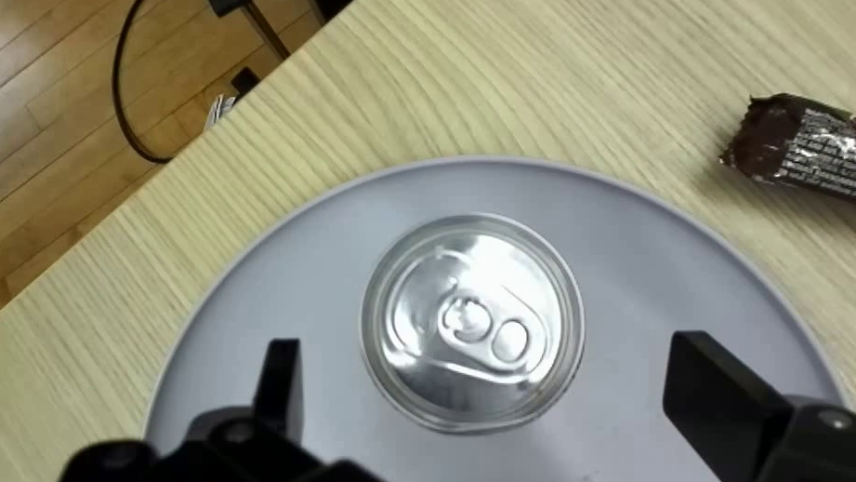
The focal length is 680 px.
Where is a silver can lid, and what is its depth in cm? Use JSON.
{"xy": [473, 302], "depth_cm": 26.9}
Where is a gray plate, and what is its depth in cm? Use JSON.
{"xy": [600, 453], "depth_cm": 25.5}
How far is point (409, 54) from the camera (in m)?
0.287
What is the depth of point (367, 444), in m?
0.270
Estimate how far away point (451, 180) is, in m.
0.271
